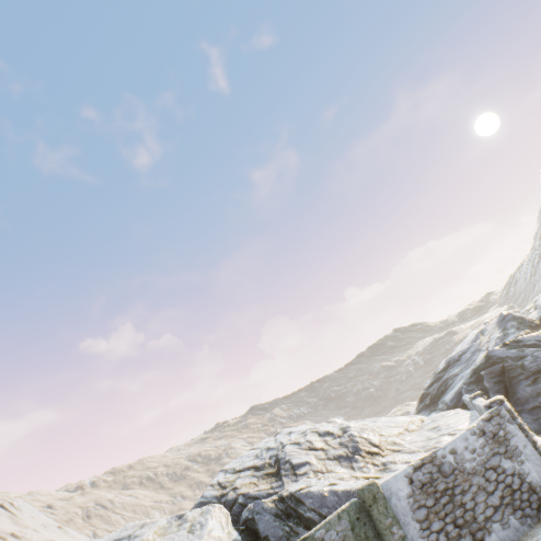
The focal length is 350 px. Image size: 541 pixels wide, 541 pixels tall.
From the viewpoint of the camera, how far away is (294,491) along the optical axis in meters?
12.7

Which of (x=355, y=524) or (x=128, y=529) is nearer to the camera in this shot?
(x=355, y=524)

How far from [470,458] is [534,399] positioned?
11308 millimetres

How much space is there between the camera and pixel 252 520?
42.4 feet

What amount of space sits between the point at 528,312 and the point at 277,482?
96.0ft

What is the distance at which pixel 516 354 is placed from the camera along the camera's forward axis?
2020 centimetres

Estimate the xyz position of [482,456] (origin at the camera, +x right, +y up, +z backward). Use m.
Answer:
(6.84, -6.01, -10.93)

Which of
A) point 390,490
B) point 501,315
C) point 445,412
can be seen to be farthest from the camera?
point 501,315

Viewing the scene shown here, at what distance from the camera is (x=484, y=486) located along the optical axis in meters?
10.4

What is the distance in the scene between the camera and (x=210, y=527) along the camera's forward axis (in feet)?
40.2

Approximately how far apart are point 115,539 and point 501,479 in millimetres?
14595

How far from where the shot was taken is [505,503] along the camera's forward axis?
33.6 feet

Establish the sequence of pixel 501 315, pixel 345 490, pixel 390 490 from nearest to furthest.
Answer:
pixel 390 490 → pixel 345 490 → pixel 501 315

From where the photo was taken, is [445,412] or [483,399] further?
[445,412]

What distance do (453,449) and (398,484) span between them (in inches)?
91.3

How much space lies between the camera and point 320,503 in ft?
38.7

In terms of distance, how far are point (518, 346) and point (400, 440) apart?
32.1ft

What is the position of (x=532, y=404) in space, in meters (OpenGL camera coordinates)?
(14.41, -7.40, -18.59)

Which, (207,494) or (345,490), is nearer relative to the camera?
(345,490)

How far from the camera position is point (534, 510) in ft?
33.6

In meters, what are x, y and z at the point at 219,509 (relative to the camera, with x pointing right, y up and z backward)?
(-1.97, -9.43, -13.59)

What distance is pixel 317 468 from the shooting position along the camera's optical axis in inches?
653

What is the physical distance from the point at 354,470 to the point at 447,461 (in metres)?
6.53
